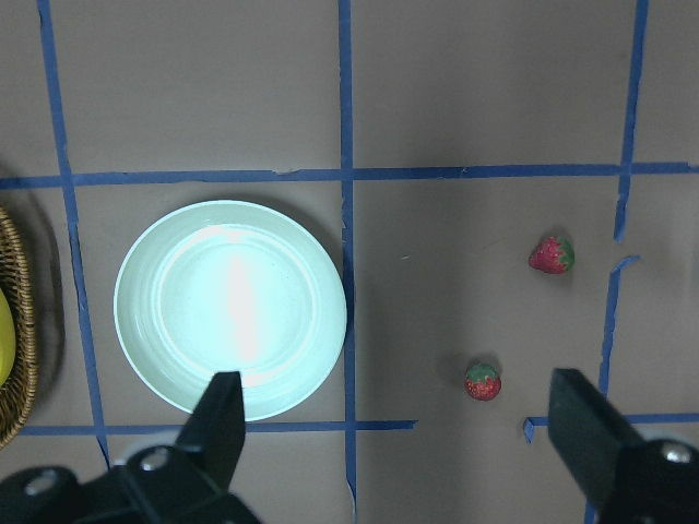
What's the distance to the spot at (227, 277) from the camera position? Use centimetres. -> 44.7 centimetres.
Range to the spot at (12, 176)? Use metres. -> 0.432 metres.
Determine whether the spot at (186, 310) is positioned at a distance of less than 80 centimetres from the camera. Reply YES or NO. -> YES.
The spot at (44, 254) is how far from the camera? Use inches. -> 17.6 inches.
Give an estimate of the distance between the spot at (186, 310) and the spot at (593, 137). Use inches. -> 15.0 inches.
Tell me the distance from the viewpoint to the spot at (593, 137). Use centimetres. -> 43.0 centimetres.
